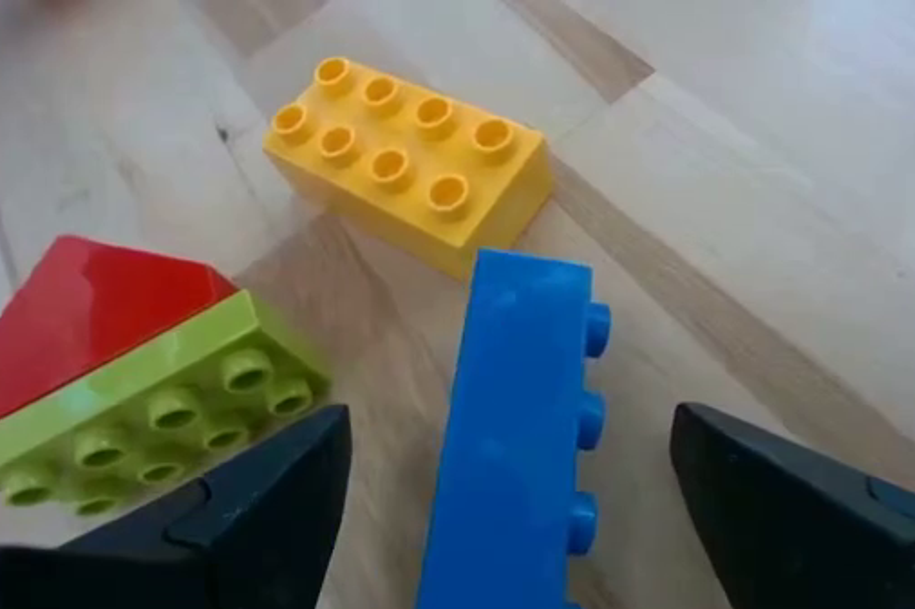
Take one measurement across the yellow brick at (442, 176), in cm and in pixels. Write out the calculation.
Actual span ≈ 6.2 cm
Opposite edges: (293, 102), (529, 220)
Span in pixels = sqrt((529 - 293)^2 + (220 - 102)^2) = 264 px
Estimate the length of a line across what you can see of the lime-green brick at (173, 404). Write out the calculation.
Actual span ≈ 6.1 cm
Opposite edges: (6, 494), (299, 338)
Span in pixels = sqrt((299 - 6)^2 + (494 - 338)^2) = 332 px
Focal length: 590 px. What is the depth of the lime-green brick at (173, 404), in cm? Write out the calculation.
Depth = focal length * actual span / span in pixels = 590 * 6.1 / 332 = 10.8 cm
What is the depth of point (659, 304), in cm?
12.3
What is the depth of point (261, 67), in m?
0.183
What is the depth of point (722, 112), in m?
0.137
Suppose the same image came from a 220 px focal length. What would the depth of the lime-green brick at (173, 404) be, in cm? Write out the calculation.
Depth = focal length * actual span / span in pixels = 220 * 6.1 / 332 = 4.0 cm
